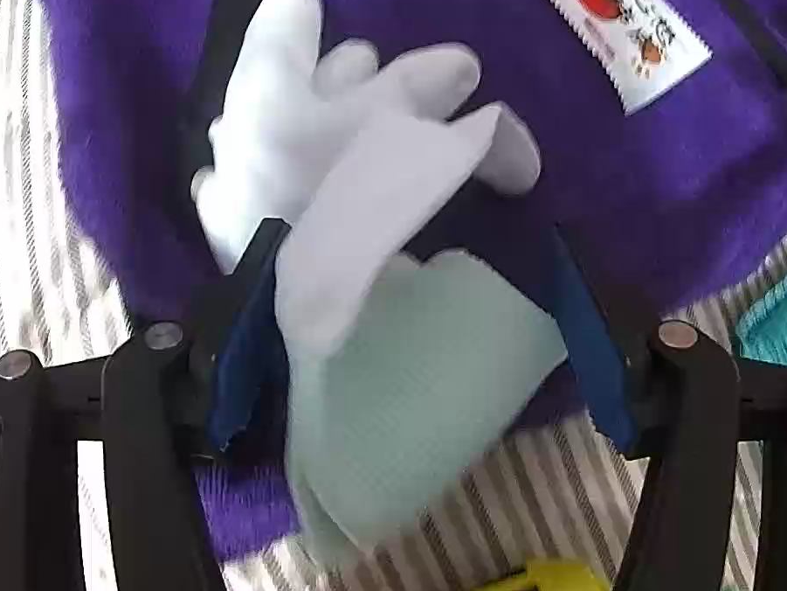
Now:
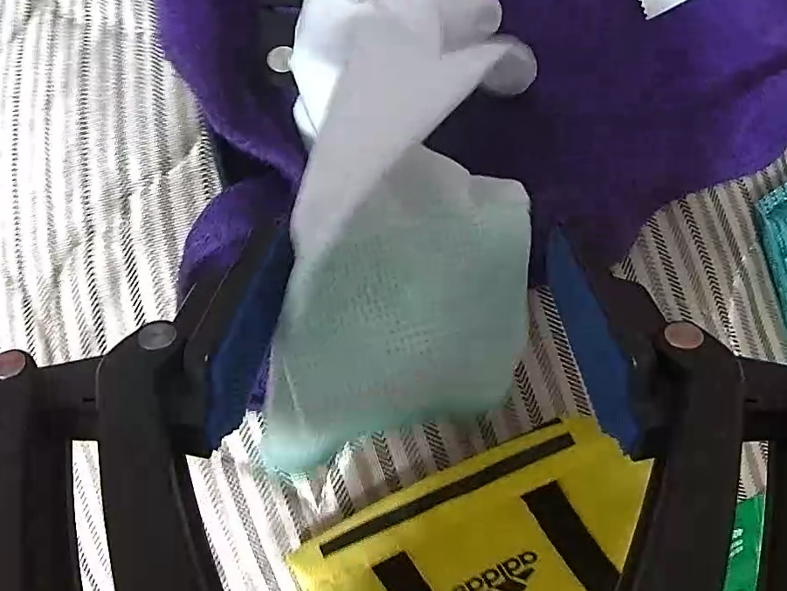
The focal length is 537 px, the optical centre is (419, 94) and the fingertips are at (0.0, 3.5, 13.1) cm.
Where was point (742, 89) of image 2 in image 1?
[726, 190]
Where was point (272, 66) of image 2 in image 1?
[194, 193]
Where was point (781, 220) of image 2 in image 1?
[760, 339]
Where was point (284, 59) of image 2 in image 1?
[203, 187]
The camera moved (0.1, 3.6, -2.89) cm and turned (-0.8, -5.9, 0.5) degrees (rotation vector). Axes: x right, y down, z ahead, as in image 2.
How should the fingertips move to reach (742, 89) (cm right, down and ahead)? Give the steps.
In image 1: (726, 190)
Lens distortion: too large to triangulate
Depth by eye ~ 19.9 cm
Right of the camera ~ 13.8 cm
Down from the camera ~ -0.2 cm
Offset = (right, down, depth) - fingertips = (13.8, -0.2, 19.9) - (0.0, 3.5, 13.1) = (13.8, -3.7, 6.8) cm
If I closed now, would that point be between the fingertips? no
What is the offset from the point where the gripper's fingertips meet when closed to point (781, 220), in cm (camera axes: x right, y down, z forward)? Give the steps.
In image 1: (760, 339)
Lens distortion: too large to triangulate
Depth by eye ~ 16.3 cm
Right of the camera ~ 13.5 cm
Down from the camera ~ 4.7 cm
Offset = (right, down, depth) - fingertips = (13.5, 4.7, 16.3) - (0.0, 3.5, 13.1) = (13.5, 1.2, 3.2) cm
If I closed now, would that point be between the fingertips? no
